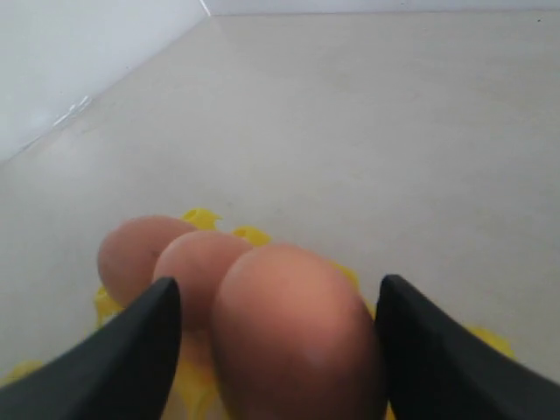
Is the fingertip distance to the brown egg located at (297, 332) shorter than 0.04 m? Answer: yep
